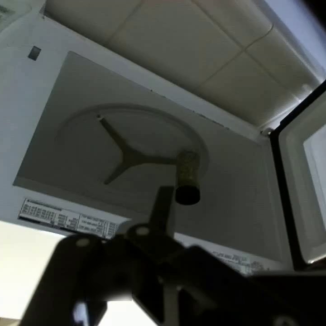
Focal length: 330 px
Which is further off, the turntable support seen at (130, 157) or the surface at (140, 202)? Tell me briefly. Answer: Looks like the surface at (140, 202).
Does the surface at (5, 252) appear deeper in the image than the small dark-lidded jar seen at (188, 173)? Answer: no
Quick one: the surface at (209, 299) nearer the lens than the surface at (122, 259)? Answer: yes
